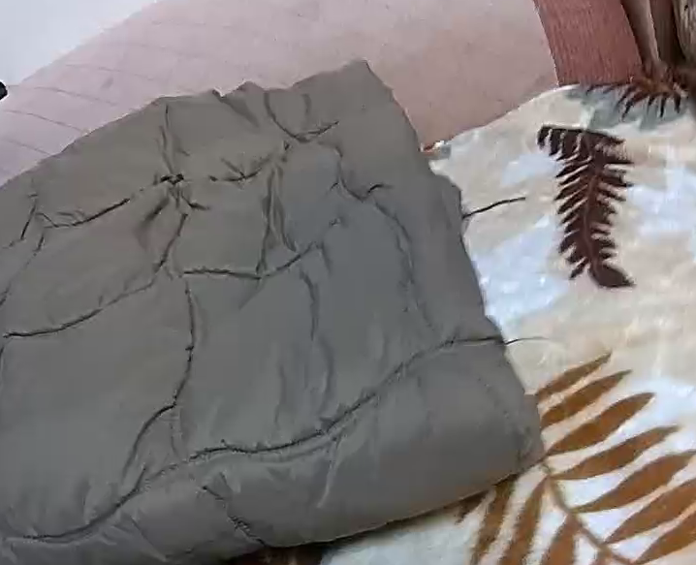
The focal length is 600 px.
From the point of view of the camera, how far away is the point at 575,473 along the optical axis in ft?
0.707

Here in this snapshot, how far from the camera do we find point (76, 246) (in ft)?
0.951

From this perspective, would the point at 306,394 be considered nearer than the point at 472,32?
Yes

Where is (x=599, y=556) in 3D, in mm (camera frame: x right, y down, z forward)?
(93, 92, 184)

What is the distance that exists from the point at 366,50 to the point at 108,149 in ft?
0.826

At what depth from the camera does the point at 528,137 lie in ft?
1.475

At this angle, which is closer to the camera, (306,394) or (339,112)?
(306,394)

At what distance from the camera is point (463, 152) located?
1.564 feet

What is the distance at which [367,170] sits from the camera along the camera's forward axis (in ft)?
0.952

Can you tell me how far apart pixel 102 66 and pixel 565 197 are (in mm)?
455

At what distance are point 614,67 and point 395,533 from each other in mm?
478

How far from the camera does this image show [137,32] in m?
0.561

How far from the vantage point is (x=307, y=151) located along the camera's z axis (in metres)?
0.323

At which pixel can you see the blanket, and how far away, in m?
[689,452], 0.203 m

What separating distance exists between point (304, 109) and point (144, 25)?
0.317 metres

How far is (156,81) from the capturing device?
1.719 feet

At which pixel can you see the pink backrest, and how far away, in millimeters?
(301, 15), 507 millimeters

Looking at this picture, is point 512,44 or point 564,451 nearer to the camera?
point 564,451

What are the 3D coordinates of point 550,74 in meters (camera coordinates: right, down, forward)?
(0.183, -0.199, 0.503)
